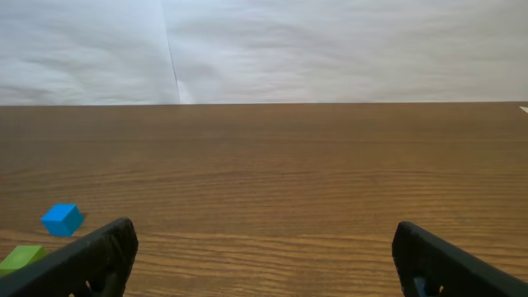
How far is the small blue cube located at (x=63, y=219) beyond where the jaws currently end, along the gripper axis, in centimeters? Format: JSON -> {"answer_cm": 15.8}
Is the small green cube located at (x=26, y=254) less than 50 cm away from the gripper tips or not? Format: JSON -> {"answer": true}
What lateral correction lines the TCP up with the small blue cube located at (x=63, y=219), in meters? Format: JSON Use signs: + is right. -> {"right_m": -0.234}
